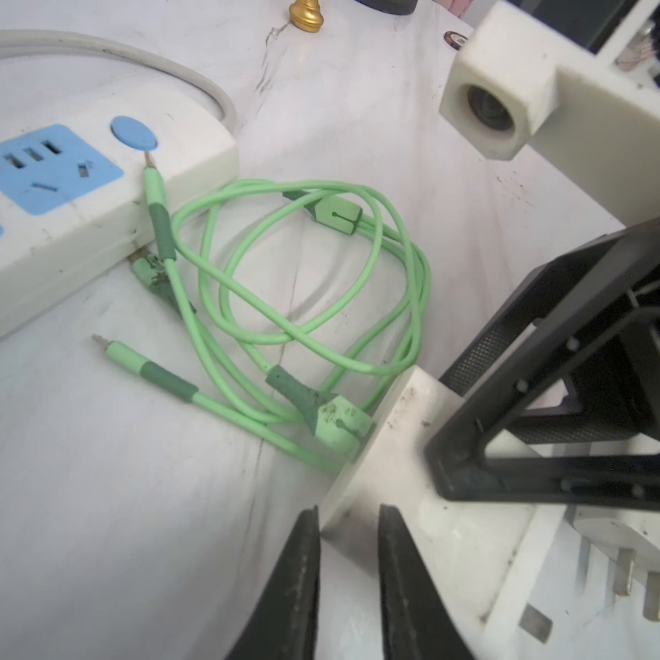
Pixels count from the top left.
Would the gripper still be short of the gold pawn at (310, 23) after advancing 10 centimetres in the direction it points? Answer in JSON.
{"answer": true}

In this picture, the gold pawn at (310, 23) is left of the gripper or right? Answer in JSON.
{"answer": "left"}

